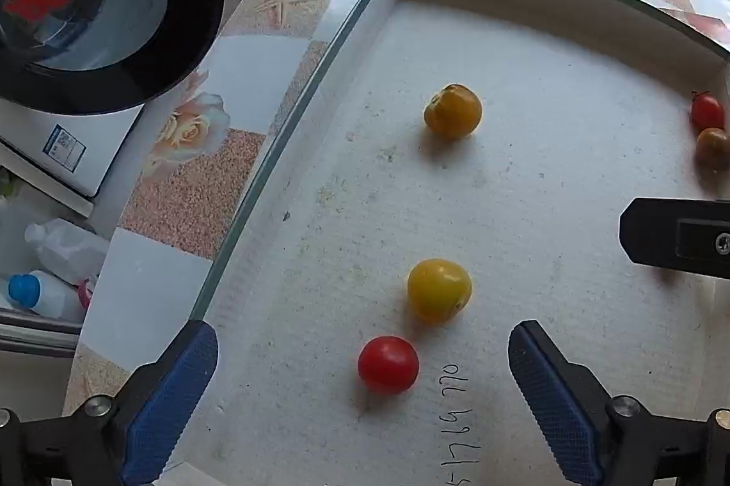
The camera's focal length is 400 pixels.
the red cherry tomato at (x=389, y=364) camera depth = 12 centimeters.
the red cherry tomato at (x=389, y=364) est. width = 2 centimeters.
width (the yellow tomato at (x=439, y=284)) = 2 centimeters.
dist the yellow tomato at (x=439, y=284) to the red cherry tomato at (x=389, y=364) = 3 centimeters.
